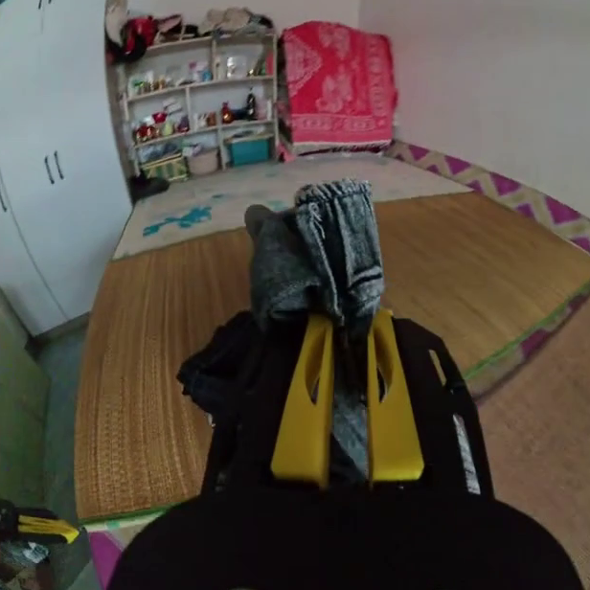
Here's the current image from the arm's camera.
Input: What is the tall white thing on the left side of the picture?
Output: A cupboard with dark handles
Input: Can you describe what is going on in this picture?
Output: A gripper with yellow fingers holds a piece of dark denim clothing above a woven mat, in a room with white cupboards and cluttered shelves.
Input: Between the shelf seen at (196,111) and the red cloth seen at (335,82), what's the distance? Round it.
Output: Around 1.4 metres
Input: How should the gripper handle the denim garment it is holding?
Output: Keep a firm grip on the fabric and lift it slowly so it doesn't slip or snag.
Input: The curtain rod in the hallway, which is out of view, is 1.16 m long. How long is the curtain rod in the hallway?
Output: The curtain rod in the hallway is 1.16 m long.
